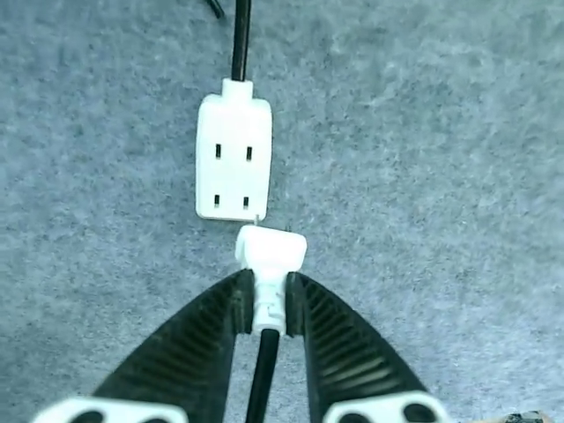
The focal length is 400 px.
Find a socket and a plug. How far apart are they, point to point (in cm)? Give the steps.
Socket: at (233, 158), depth ≈ 15.8 cm
Plug: at (270, 248), depth ≈ 13.9 cm
Offset in the image plane ≈ 3.8 cm
Depth offset = 15.8 - 13.9 = 1.9 cm
Distance = √(offset in the image plane² + depth offset²) = √(3.8² + 1.9²) = 4.2 cm
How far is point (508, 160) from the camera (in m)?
0.178
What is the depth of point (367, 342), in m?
0.097
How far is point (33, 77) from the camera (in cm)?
16.2
